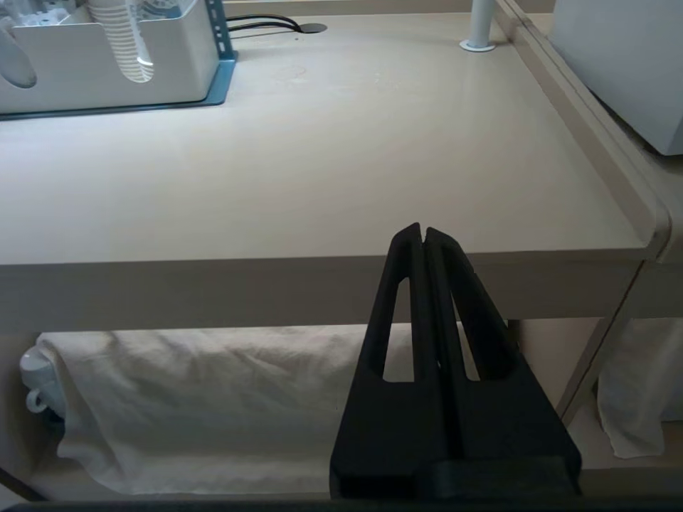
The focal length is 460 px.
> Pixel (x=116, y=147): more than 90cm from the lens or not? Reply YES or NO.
NO
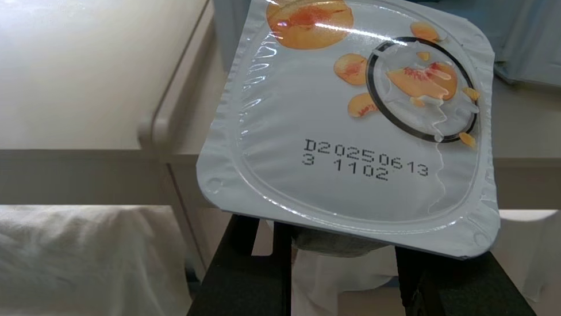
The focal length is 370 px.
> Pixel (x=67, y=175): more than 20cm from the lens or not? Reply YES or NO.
YES
